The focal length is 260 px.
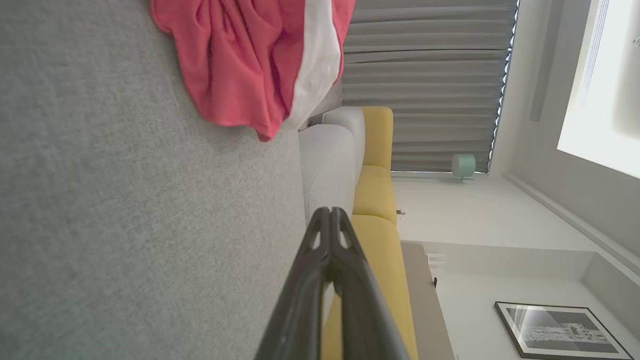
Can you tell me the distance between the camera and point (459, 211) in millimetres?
2444

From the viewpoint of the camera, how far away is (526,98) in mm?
3074

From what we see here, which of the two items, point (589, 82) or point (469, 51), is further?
point (469, 51)

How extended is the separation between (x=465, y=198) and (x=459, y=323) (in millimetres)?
1578

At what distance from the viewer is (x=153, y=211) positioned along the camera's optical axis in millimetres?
134

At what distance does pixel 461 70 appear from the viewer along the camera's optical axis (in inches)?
126.43

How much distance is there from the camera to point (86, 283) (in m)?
0.104

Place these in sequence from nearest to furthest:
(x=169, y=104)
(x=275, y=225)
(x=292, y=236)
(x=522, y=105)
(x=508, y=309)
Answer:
1. (x=169, y=104)
2. (x=275, y=225)
3. (x=292, y=236)
4. (x=508, y=309)
5. (x=522, y=105)

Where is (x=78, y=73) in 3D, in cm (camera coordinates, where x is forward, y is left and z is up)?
(10.2, 9.4, 4.2)

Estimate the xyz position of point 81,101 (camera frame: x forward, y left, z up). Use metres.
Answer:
(0.103, 0.094, 0.031)

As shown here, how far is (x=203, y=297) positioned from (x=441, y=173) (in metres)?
3.871

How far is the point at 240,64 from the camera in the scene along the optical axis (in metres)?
0.152

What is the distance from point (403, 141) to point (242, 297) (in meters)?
3.681

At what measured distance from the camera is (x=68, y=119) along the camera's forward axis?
0.099 meters

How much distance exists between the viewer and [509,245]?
1873 mm

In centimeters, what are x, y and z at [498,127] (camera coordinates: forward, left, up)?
(326.0, -228.5, 67.7)

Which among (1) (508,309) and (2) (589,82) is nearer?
(1) (508,309)

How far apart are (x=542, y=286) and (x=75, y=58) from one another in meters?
2.583

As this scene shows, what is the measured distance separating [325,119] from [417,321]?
137.2 centimetres

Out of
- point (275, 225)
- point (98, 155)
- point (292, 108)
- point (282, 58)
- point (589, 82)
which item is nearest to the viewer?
point (98, 155)

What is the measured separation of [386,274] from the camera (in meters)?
1.187

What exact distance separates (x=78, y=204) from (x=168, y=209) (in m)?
0.044

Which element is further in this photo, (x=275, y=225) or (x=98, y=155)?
(x=275, y=225)
